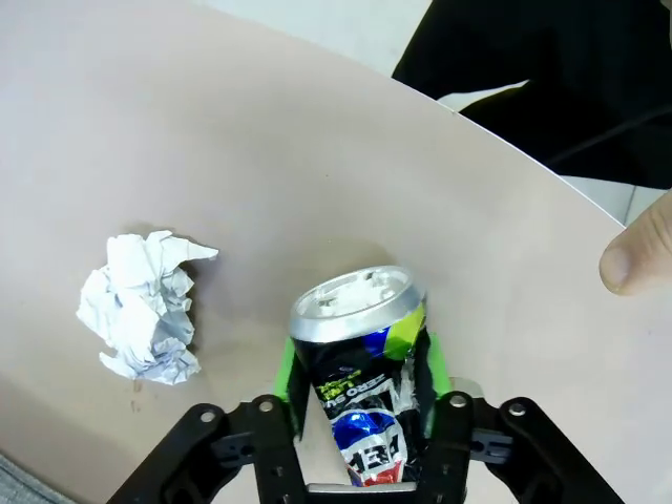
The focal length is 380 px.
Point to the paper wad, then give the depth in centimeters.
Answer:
(142, 305), 12.3 centimeters

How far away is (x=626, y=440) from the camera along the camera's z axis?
0.207m

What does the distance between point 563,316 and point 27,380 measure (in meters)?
0.294

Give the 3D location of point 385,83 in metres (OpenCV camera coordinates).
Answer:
(0.020, -0.074, 0.150)

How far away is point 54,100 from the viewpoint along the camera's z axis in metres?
0.132

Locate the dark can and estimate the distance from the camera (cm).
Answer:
(362, 347), 12.5 cm

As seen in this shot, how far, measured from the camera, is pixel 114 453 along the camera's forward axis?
0.531ft

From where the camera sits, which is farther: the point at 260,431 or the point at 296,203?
the point at 296,203

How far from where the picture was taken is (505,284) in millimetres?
170

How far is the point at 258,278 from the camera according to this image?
0.513 feet

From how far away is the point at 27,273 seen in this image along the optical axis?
0.468ft

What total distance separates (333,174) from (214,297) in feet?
0.235

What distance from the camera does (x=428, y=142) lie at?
0.156 meters

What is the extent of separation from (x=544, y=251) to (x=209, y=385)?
173 mm

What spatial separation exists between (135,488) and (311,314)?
0.270 feet

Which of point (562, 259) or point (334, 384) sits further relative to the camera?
point (562, 259)

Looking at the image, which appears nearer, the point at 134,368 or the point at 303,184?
the point at 134,368

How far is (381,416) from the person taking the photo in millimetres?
129

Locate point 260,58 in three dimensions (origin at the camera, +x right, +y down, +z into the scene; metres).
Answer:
(-0.033, -0.084, 0.142)
